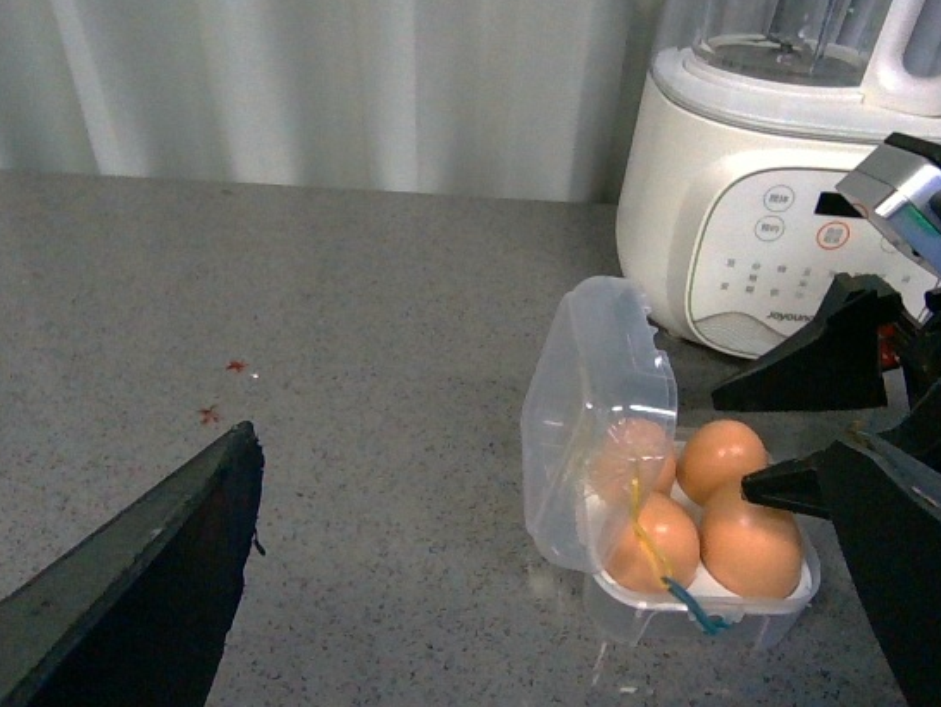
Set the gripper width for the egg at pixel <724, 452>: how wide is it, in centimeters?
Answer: approx. 2.9 centimeters
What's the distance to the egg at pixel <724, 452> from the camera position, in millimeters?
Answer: approx. 323 millimeters
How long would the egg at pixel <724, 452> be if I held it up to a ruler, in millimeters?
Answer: approx. 43 millimeters
